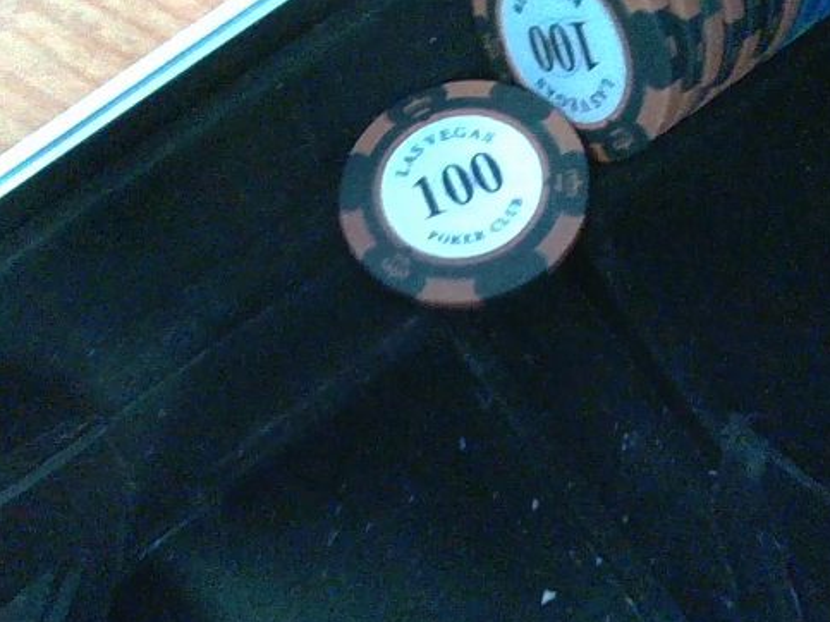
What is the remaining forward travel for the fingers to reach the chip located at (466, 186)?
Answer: about 28 mm
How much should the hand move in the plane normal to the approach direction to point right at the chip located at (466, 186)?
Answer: right by 7 mm / up by 29 mm
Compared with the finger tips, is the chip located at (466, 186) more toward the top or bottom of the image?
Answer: top
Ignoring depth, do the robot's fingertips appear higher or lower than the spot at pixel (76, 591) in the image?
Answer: higher
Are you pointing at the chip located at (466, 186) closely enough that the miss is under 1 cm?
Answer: no
